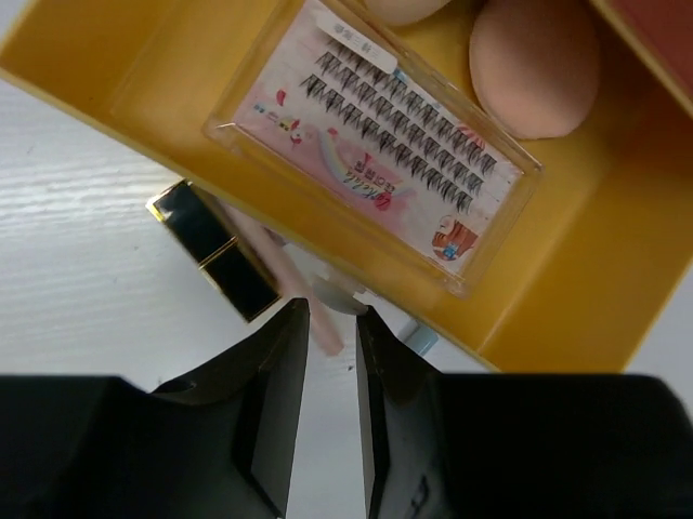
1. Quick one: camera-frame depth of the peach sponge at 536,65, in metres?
Around 0.159 metres
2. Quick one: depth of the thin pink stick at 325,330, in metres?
Around 0.239 metres
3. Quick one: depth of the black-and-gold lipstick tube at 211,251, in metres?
Around 0.203 metres
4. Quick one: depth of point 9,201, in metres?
Around 0.190 metres
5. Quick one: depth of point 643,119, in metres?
Around 0.177 metres
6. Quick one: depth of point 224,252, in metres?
Around 0.205 metres
